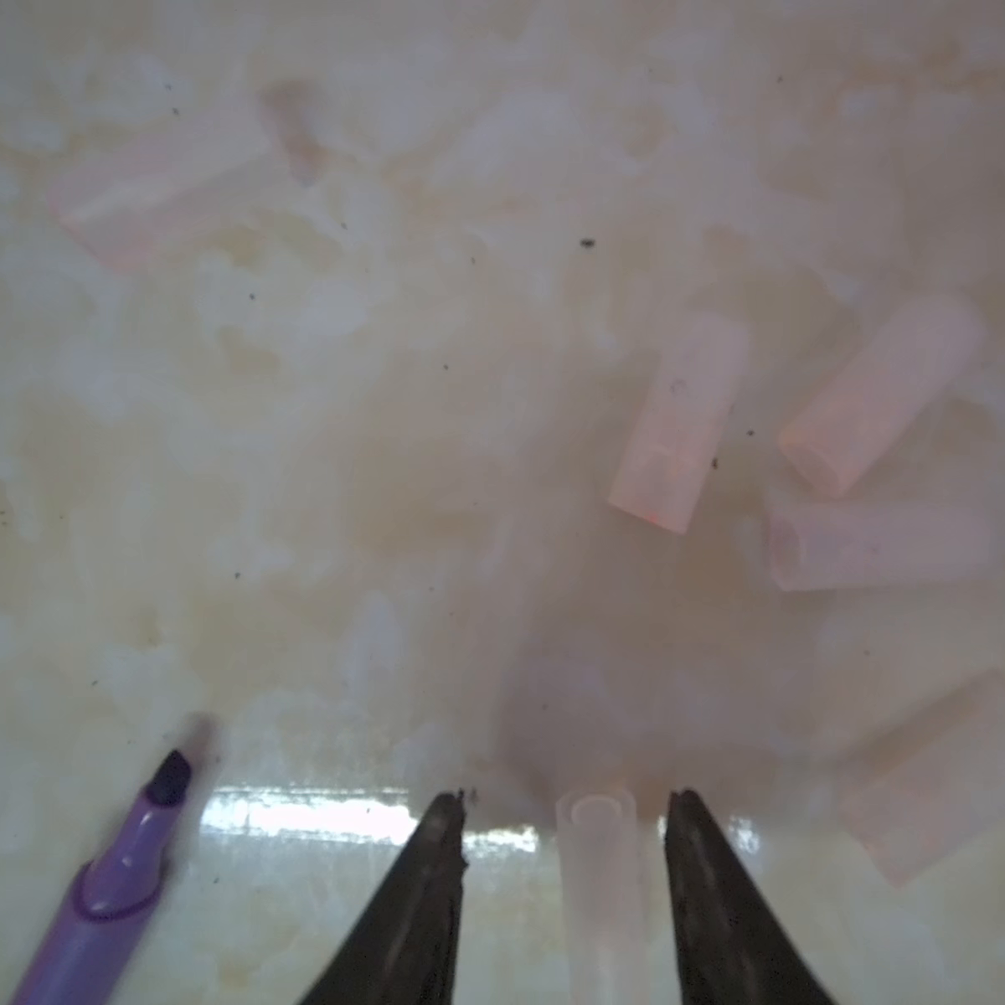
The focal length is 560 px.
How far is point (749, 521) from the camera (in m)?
0.112
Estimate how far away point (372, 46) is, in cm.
10.3
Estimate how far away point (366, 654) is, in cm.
11.0
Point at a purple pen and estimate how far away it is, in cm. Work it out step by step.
Position in the image: (113, 894)
Edge pixels: (79, 870), (153, 908)
Size in pixels = √((153 − 79)² + (908 − 870)²) = 83 px
Actual size ≈ 1.5 cm
Distance from the camera = focal length × actual size / size in pixels = 560 × 1.5 / 83 = 10.1 cm
